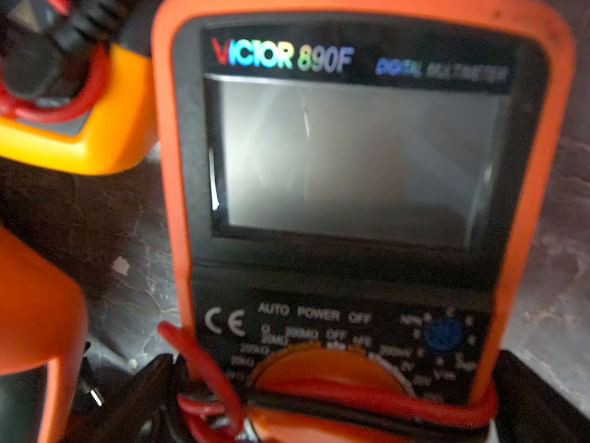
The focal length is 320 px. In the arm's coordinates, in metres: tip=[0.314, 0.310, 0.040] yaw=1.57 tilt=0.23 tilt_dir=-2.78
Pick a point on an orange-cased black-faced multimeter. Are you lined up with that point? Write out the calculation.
Orange-cased black-faced multimeter: pixel (397, 272)
Where the gripper would land: (332, 372)
Error right in the image ≈ 0.015 m
Error up in the image ≈ 0.040 m
Image right, in the arm's axes = (cos(yaw), sin(yaw)) = (cos(1.57), sin(1.57)) = (0.001, 1.000)
Image up, in the arm's axes = (-sin(yaw), cos(yaw)) = (-1.000, 0.001)
Move = error right × image right + error up × image up = 0.015 × (0.001, 1.000) + 0.040 × (-1.000, 0.001) = (-0.040, 0.015) m
Target = tip + move = (0.314, 0.310) + (-0.040, 0.015) = (0.274, 0.325) m
Length of the move = √((-0.040)² + 0.015²) = 0.043 m
Lined up (within 0.02 m)? 0.043 ≥ 0.02, so no
